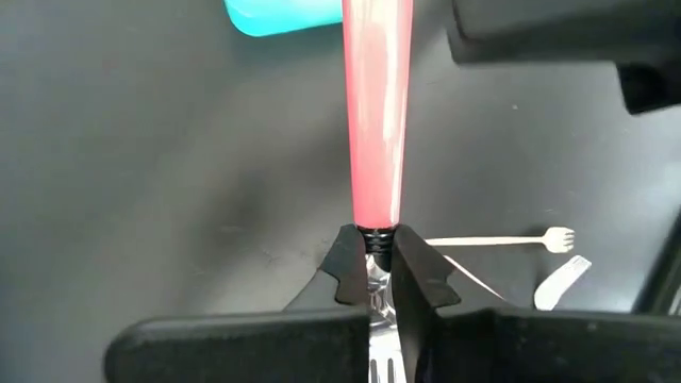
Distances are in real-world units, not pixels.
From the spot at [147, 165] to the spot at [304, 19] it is 15 cm.
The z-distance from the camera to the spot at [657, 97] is 14 cm.
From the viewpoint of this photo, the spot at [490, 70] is 33 cm away.
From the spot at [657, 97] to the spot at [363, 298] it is 16 cm.
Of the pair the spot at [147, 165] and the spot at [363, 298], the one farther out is the spot at [147, 165].
